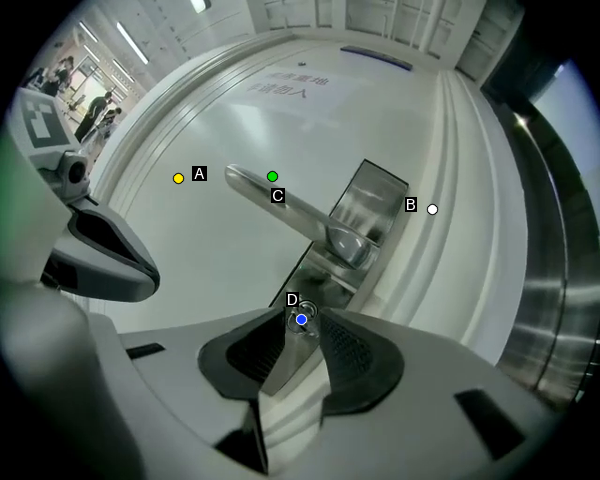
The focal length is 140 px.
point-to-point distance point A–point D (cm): 31
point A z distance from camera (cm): 20
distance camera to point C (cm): 18
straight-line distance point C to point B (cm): 20
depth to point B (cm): 12
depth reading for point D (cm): 13
